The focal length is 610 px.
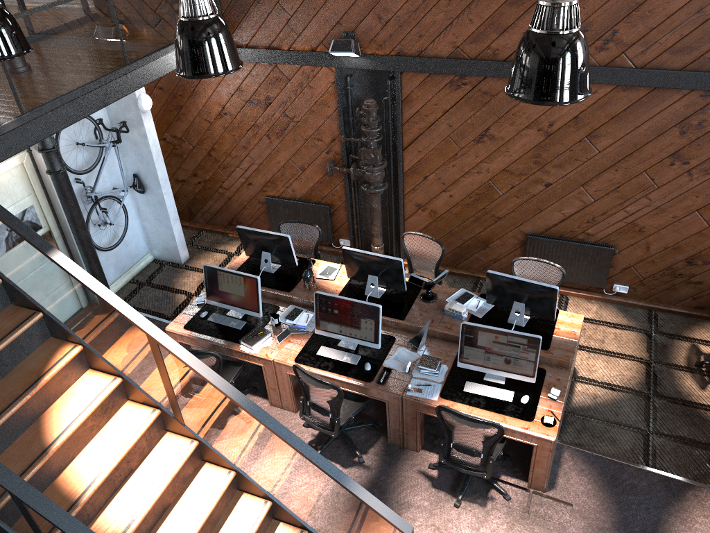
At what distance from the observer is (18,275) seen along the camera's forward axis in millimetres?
4039

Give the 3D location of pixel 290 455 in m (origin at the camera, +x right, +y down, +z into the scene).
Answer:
(-0.42, 1.23, 4.00)

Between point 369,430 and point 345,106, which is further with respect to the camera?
point 345,106

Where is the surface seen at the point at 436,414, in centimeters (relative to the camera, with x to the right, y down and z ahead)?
(69, 126, 523)

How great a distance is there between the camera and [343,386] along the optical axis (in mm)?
5923

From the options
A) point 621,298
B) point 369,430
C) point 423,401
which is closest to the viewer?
point 423,401

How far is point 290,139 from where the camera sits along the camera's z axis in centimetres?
821

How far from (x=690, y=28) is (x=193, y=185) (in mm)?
6742

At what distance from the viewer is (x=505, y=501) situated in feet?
18.0

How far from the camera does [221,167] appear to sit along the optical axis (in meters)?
8.95

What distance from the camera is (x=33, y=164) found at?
23.3 feet

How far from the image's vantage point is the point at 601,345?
23.2 feet

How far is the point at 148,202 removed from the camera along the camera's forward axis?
8.55 meters

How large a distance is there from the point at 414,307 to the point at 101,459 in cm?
364

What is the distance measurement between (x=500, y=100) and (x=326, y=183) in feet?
8.66

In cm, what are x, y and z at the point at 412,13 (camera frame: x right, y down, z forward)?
(62, -274, 668)

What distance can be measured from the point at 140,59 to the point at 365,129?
2.63 metres

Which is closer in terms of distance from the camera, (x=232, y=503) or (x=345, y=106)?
(x=232, y=503)

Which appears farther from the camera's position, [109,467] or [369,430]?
[369,430]

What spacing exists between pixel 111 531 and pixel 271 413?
2.83m

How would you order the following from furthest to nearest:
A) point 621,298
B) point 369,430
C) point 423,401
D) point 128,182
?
point 128,182
point 621,298
point 369,430
point 423,401

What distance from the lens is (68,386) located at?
417 centimetres

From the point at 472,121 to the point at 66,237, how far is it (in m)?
5.22
